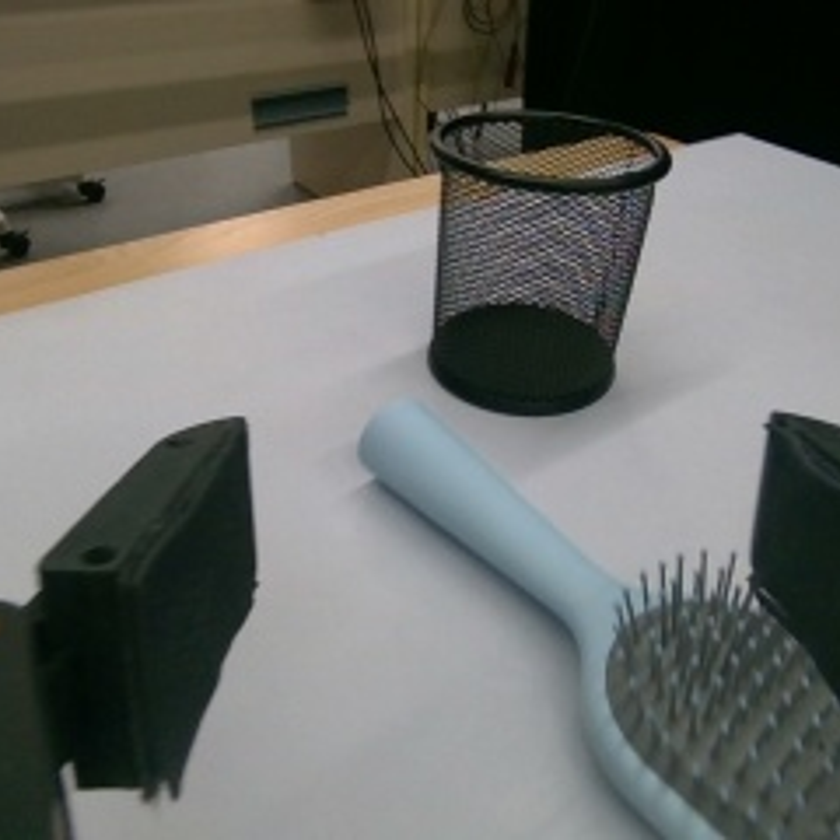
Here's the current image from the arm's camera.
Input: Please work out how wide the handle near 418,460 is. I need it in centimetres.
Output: 2.2 cm
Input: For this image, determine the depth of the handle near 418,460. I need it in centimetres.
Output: 25.4 cm
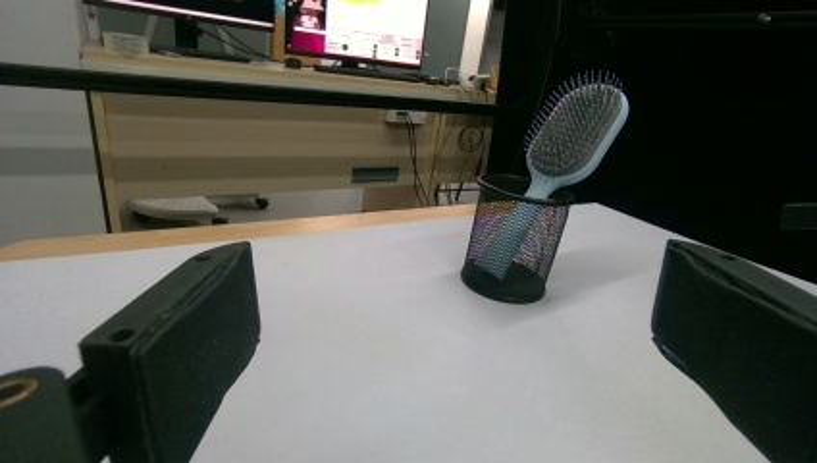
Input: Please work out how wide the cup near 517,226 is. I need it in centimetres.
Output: 7.7 cm
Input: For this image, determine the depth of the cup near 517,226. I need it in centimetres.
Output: 35.9 cm
